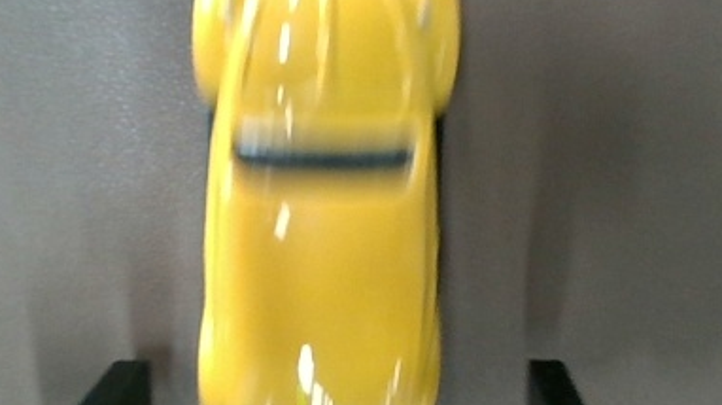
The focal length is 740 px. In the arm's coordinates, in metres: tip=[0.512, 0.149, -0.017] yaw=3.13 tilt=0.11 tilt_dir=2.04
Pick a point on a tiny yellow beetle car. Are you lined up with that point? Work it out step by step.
Tiny yellow beetle car: at (327, 19)
Where the gripper would land: (339, 382)
Offset right in the picture ≈ 0.001 m
Offset up in the picture ≈ 0.083 m
Picture right, in the arm's axes = (cos(yaw), sin(yaw)) = (cos(3.13), sin(3.13)) = (-1.000, 0.012)
Picture up, in the arm's axes = (-sin(yaw), cos(yaw)) = (-0.012, -1.000)
Move = offset right × picture right + offset up × picture up = 0.001 × (-1.000, 0.012) + 0.083 × (-0.012, -1.000) = (-0.002, -0.083) m
Goal = tip + move = (0.512, 0.149) + (-0.002, -0.083) = (0.510, 0.066) m
Distance to move = √((-0.002)² + (-0.083)²) = 0.083 m
Lined up (within 0.02 m)? 0.083 ≥ 0.02, so no
